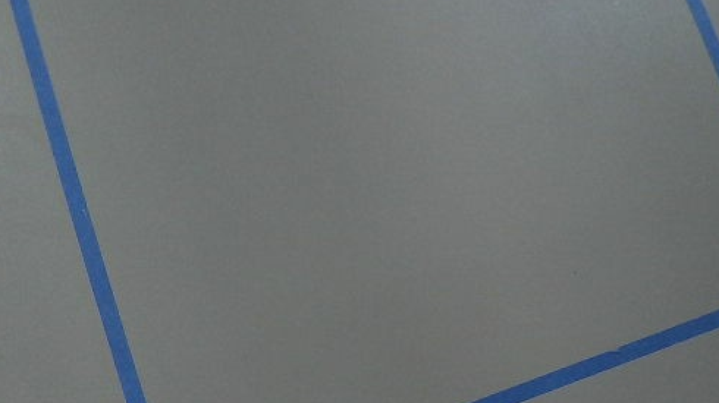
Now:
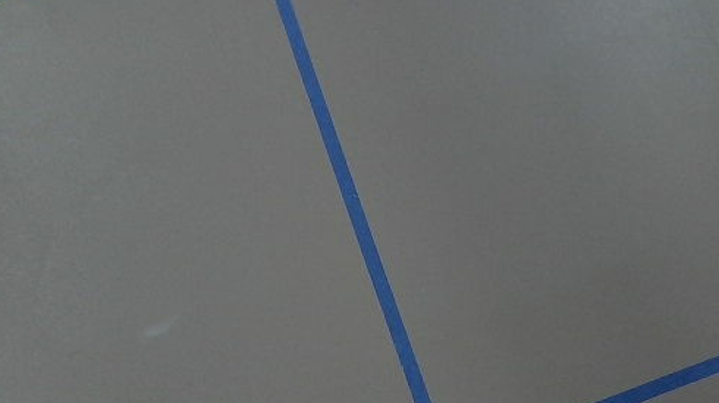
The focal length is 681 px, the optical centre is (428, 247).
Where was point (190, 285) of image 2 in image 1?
out of view
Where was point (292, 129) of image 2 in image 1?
[15, 132]
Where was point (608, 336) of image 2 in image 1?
[368, 372]
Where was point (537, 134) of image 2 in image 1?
[301, 141]
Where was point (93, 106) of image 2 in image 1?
out of view
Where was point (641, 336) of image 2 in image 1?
[407, 372]
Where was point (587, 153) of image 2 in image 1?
[358, 163]
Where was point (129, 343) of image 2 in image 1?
out of view
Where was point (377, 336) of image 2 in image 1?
[102, 373]
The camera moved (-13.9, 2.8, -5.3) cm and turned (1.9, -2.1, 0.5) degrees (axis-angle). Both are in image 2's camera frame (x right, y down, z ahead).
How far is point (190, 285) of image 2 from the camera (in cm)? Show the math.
Match in image 1: out of view, so can't triangulate
Estimated depth ≈ 45.0 cm
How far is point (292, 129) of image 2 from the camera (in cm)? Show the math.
Match in image 1: (15, 132)
Lens distortion: small
With the camera's turn undone = (15, 132) rotated by (-1.9, 2.1, -0.5) degrees = (49, 161)
Disparity in x = 49 - 292 = -243 px
Pixels from centre = 49 - 428 = -379 px
Depth = (focal length × move right - pixels from centre × move ahead) / disparity = (681 × (-13.9) - (-379) × (-5.3)) / (-243) = (-9465.9 - 2008.7) / (-243) = -11474.6 / (-243) = 47.2 cm
